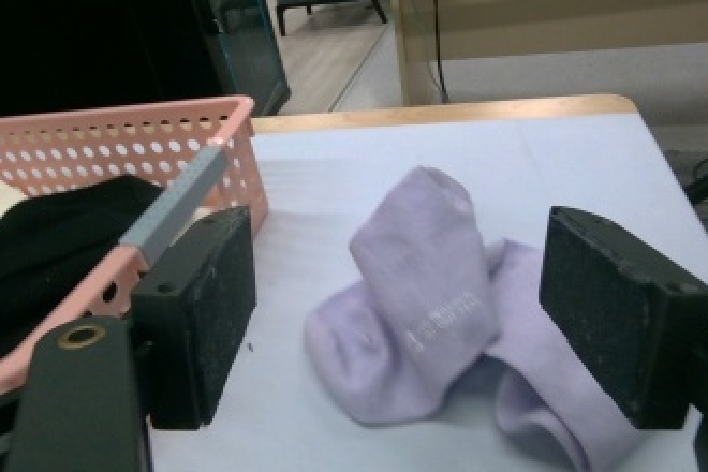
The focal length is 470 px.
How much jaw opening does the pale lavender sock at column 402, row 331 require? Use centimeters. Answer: 6.8cm
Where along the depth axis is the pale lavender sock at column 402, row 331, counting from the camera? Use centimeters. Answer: 19.7cm
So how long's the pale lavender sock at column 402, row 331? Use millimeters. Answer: 100mm
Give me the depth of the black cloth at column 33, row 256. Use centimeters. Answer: 26.9cm
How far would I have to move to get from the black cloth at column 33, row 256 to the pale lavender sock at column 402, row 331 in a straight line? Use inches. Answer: 8.7in
